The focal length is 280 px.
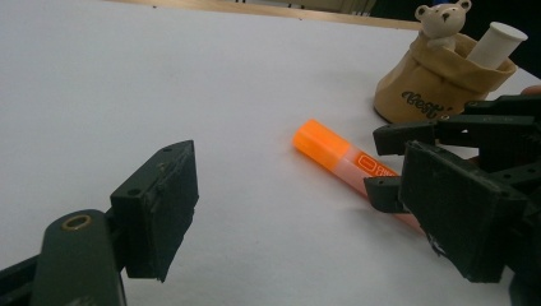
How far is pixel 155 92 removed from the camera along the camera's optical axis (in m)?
0.215

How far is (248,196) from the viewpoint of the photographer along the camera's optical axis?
0.547 ft

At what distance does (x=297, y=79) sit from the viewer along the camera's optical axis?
281 mm

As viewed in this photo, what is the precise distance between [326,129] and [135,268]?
160 millimetres

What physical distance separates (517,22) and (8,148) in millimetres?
1394

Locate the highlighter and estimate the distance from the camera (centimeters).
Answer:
(326, 145), 19.1 centimeters

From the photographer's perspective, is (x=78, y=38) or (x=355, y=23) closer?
(x=78, y=38)

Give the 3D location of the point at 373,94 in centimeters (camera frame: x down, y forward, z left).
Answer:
(-6.3, 29.7, -11.1)

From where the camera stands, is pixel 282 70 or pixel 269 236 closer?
pixel 269 236

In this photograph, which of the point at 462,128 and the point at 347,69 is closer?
the point at 462,128

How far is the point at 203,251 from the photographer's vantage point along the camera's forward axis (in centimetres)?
13.8

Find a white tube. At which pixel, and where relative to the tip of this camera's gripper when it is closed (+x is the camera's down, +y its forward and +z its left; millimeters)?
(495, 41), offset (-86, 96, -160)

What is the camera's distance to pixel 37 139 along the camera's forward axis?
16.1 centimetres

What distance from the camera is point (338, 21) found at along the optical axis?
507 millimetres

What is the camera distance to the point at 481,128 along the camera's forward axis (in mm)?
169

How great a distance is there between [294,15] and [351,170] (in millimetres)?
382

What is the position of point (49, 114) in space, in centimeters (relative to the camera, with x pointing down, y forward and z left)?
(-2.5, 17.6, 14.2)

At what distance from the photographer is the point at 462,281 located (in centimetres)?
16.0

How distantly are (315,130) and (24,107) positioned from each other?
0.626 ft
